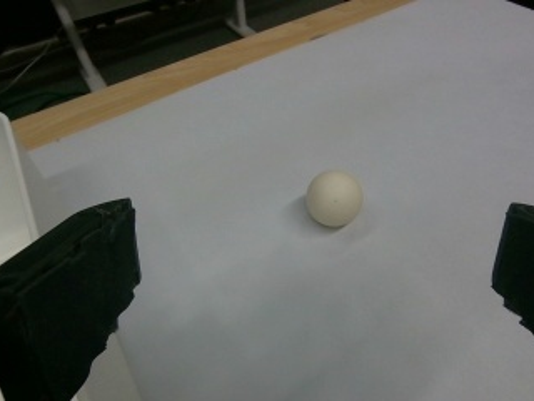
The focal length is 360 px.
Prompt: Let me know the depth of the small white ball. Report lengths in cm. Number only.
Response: 24.3

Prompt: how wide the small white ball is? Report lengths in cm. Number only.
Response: 3.9

